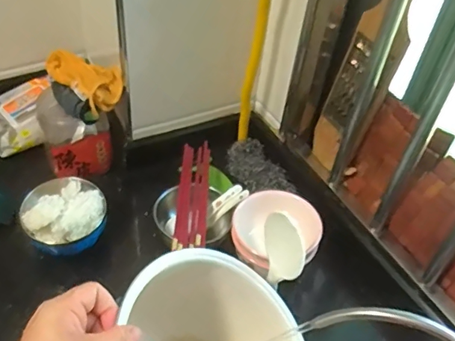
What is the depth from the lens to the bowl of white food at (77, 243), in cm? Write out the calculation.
Edges: (19, 215), (107, 216)
Real size across the view ≈ 12.9 cm
Size in pixels = √((107 - 19)² + (216 - 215)²) = 88 px
Focal length ≈ 480 px
Depth = focal length · real size / size in pixels = 480 · 12.9 / 88 = 70.4 cm
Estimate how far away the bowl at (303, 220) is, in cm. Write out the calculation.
Edges: (230, 233), (323, 233)
Real size across the view ≈ 12.6 cm
Size in pixels = 323 - 230 = 93 px
Depth = focal length · real size / size in pixels = 480 · 12.6 / 93 = 65.0 cm
